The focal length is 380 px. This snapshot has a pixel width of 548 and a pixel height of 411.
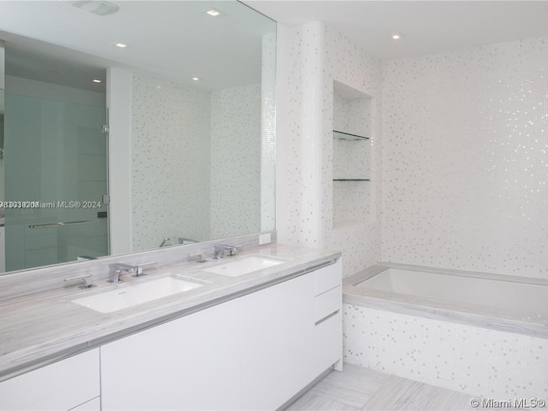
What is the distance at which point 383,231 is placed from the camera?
408 cm

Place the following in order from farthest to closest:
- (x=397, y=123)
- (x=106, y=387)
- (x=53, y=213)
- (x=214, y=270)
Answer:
1. (x=397, y=123)
2. (x=214, y=270)
3. (x=53, y=213)
4. (x=106, y=387)

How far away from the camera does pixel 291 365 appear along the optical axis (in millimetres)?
2320

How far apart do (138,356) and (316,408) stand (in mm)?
1384

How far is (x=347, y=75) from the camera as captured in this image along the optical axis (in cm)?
336

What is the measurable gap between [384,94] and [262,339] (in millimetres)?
2983

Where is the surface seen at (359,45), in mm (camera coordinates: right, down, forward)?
(787, -1469, 3511)

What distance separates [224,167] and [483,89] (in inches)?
99.2

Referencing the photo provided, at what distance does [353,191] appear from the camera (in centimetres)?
399

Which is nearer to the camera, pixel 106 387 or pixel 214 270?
pixel 106 387

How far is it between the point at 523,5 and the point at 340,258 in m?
2.20

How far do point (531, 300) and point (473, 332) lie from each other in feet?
3.45

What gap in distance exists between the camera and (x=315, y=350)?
100 inches

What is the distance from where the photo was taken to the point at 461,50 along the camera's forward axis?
3562mm

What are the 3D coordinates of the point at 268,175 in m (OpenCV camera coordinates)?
(-0.04, -0.24, 3.09)

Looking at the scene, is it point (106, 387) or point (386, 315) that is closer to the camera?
point (106, 387)

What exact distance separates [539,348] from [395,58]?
2.88 m

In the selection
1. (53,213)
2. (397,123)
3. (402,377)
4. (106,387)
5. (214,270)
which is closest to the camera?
(106,387)

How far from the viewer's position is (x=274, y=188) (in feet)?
10.2

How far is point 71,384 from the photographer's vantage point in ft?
4.15

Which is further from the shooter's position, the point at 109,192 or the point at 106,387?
the point at 109,192

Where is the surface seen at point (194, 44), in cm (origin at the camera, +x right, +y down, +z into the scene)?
(-53, -108, 260)

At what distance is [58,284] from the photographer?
5.93 ft
